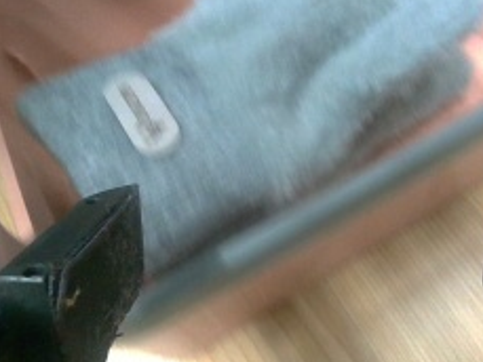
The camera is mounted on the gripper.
For the white label, the width is 17 mm.
The direct distance between the white label located at x=144, y=114 and the fluffy grey woollen mitten located at x=222, y=116 works out to 27 mm.
